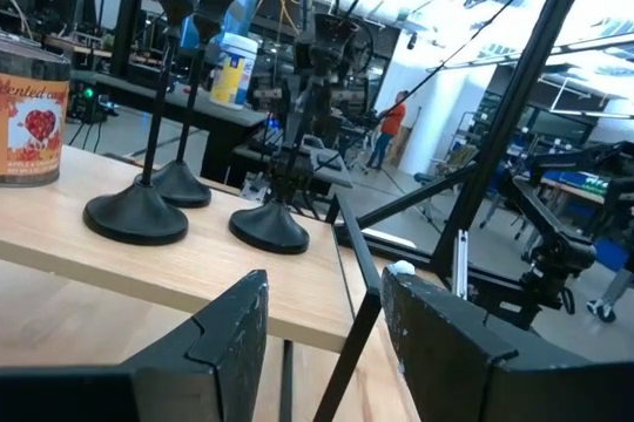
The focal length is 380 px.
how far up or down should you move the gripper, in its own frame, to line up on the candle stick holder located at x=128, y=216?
Move the gripper 3.0 cm down.
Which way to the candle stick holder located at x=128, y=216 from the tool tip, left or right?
Easy: left.
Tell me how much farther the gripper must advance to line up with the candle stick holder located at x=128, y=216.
13.5 cm.
